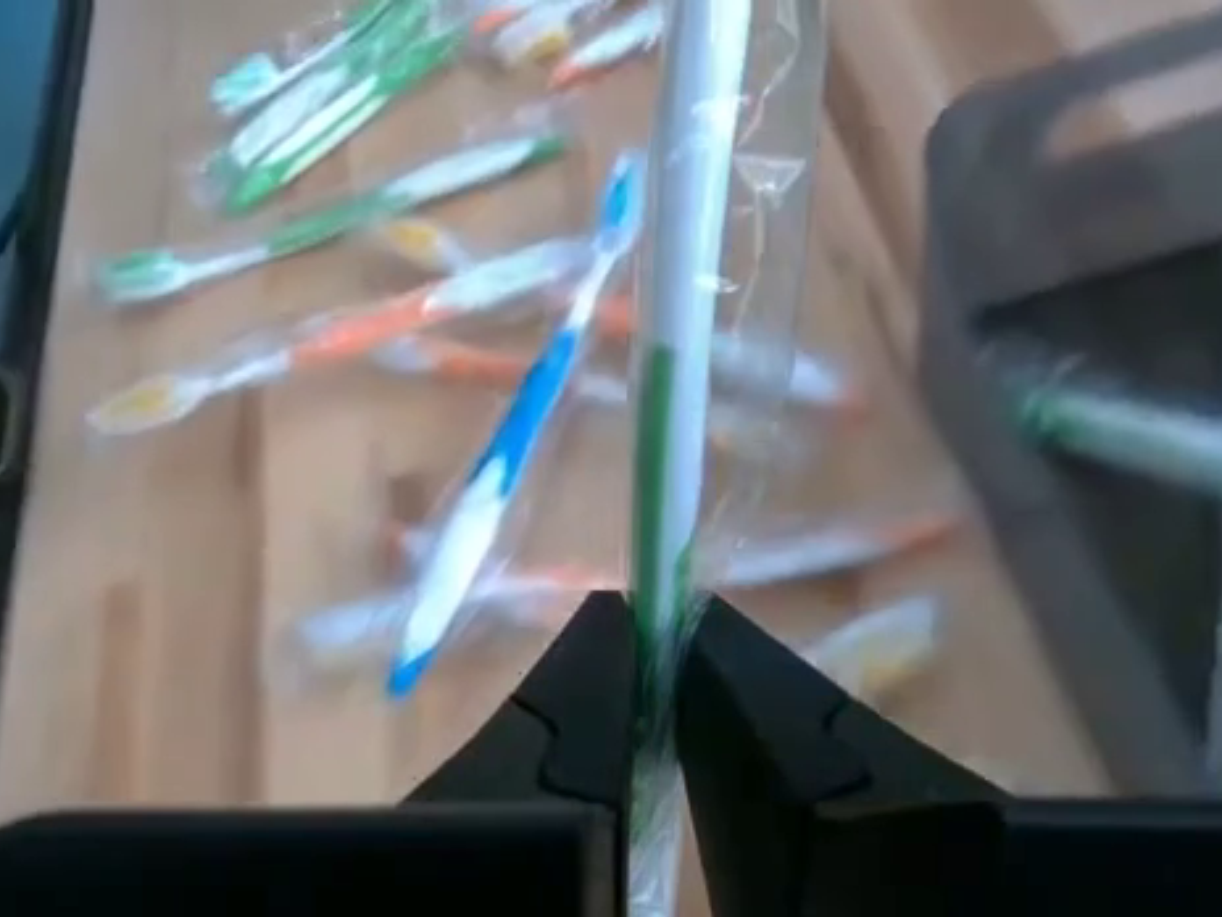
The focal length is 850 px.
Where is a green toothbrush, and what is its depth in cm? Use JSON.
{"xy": [151, 275], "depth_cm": 33.1}
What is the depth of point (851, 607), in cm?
22.7
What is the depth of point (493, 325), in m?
0.287
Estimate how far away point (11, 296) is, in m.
0.352
